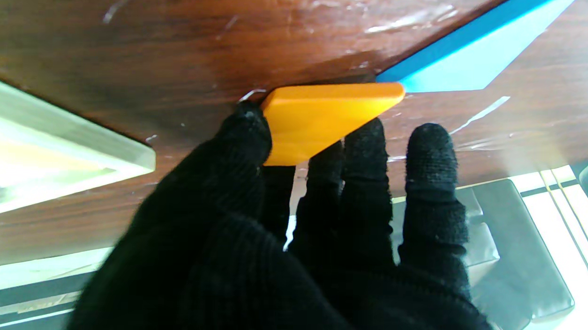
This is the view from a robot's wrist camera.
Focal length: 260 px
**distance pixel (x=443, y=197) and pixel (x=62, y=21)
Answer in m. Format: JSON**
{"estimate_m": 0.141}

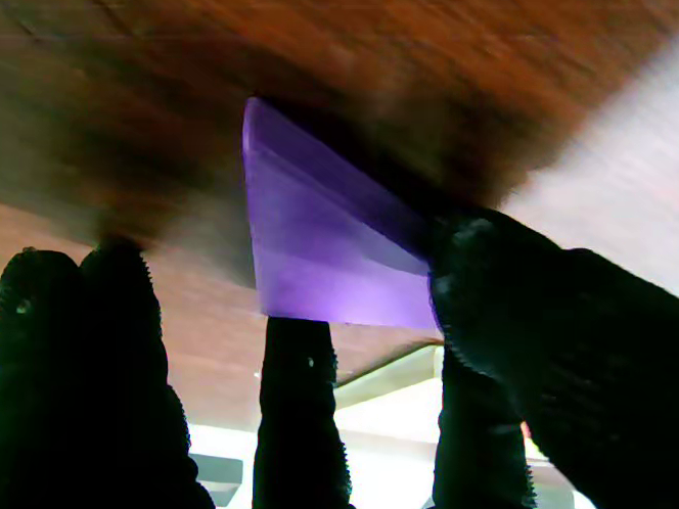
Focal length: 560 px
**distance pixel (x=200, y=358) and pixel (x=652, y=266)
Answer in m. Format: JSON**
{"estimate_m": 0.186}

